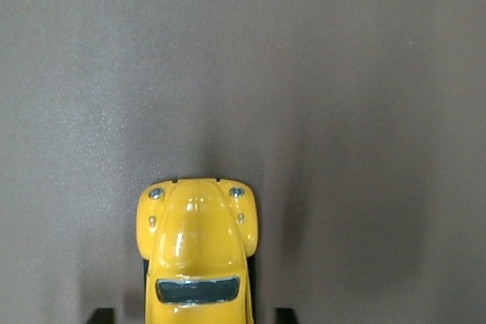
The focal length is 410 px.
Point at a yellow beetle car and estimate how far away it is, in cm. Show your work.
Position in the image: (197, 224)
Opposite edges: (146, 299), (252, 298)
Apparent span = sqrt((252 - 146)^2 + (299 - 298)^2) = 106 px
Actual span: about 3.8 cm
Distance = focal length * actual span / apparent span = 410 * 3.8 / 106 = 14.7 cm
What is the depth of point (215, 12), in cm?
17.0
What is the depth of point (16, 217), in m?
0.171
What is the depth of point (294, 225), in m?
0.177
